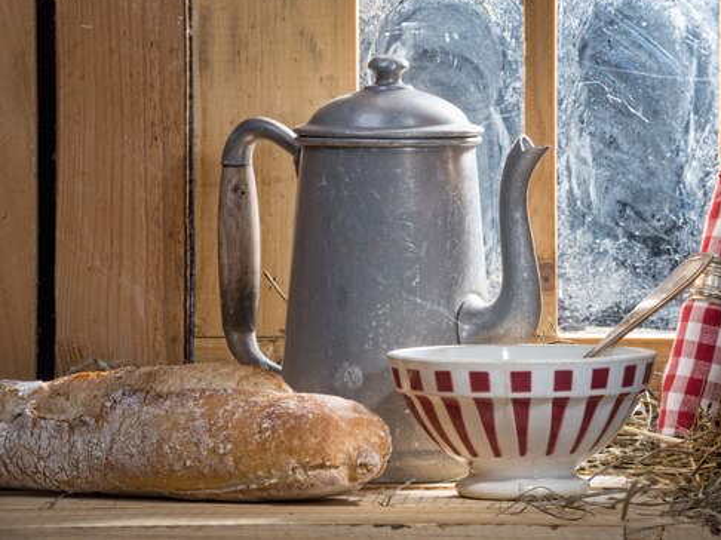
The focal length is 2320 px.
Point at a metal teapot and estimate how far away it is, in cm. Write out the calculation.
Position in the image: (380, 249)
Edges: (374, 60), (392, 481)
Apparent span = √((392 - 374)² + (481 - 60)²) = 421 px
Actual span ≈ 24.2 cm
Distance = focal length · actual span / apparent span = 2320 · 24.2 / 421 = 133.4 cm
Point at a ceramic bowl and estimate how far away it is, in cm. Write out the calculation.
Position in the image: (521, 410)
Edges: (408, 404), (631, 410)
Apparent span = √((631 - 408)² + (410 - 404)²) = 223 px
Actual span ≈ 12.1 cm
Distance = focal length · actual span / apparent span = 2320 · 12.1 / 223 = 125.9 cm
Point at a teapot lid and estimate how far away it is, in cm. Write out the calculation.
Position in the image: (389, 112)
Edges: (298, 126), (482, 129)
Apparent span = √((482 - 298)² + (129 - 126)²) = 184 px
Actual span ≈ 10.5 cm
Distance = focal length · actual span / apparent span = 2320 · 10.5 / 184 = 132.4 cm
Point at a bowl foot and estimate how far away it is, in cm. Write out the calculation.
Position in the image: (519, 487)
Edges: (456, 487), (589, 485)
Apparent span = √((589 - 456)² + (487 - 485)²) = 133 px
Actual span ≈ 7.3 cm
Distance = focal length · actual span / apparent span = 2320 · 7.3 / 133 = 127.3 cm
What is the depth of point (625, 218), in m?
1.468
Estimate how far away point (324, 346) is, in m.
1.335
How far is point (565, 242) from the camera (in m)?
1.470
